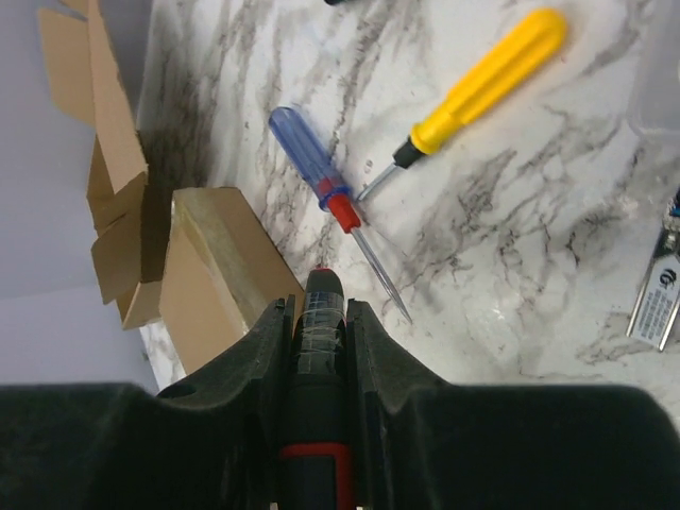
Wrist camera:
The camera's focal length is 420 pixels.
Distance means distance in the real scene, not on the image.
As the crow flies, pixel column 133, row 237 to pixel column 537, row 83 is 40.4 centimeters.
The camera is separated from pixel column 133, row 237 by 43.8 centimeters.
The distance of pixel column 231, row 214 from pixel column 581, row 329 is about 29.9 centimeters.
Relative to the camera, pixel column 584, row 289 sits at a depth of 18.1 centimeters.
